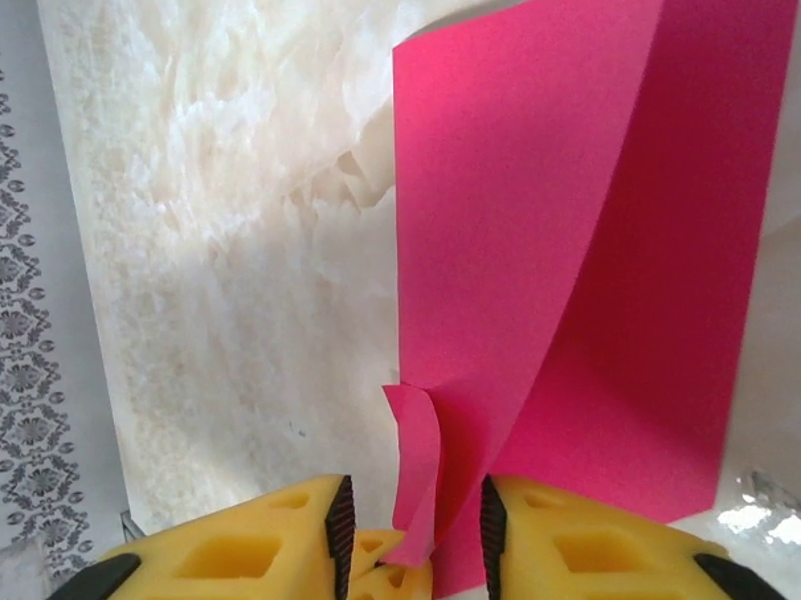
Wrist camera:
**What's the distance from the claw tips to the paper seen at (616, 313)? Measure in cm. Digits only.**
5.5

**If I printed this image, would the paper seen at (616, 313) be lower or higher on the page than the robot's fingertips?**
higher

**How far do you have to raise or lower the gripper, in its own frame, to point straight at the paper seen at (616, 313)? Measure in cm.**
up 2.3

